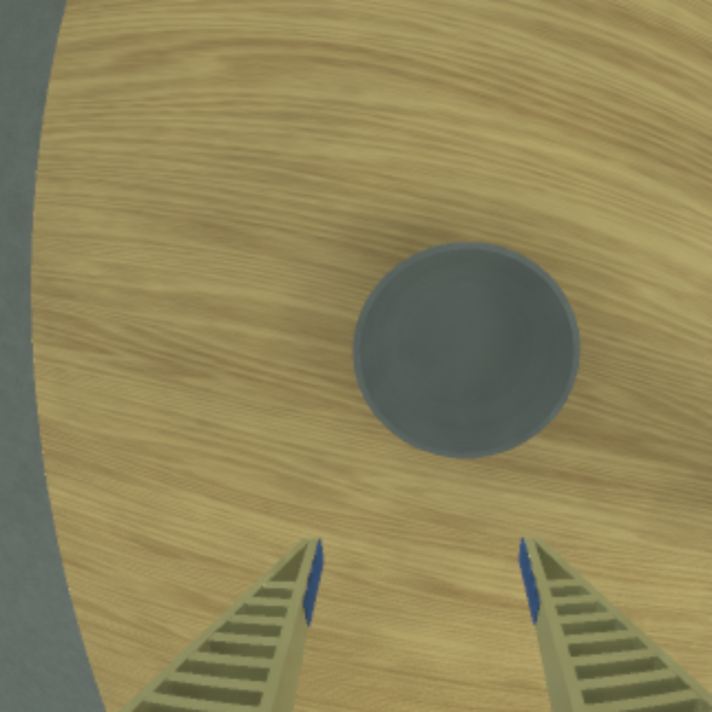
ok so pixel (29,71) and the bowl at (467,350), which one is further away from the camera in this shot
pixel (29,71)
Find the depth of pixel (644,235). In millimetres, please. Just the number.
216
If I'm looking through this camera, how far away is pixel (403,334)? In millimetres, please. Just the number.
243
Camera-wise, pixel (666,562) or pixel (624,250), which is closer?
pixel (624,250)
